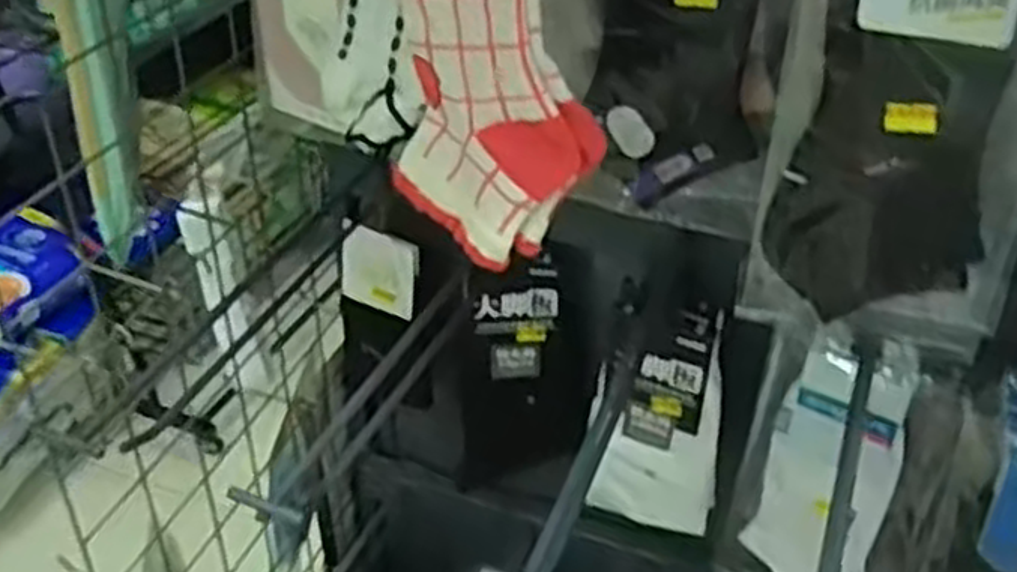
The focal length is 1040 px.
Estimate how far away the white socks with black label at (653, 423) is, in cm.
74.8
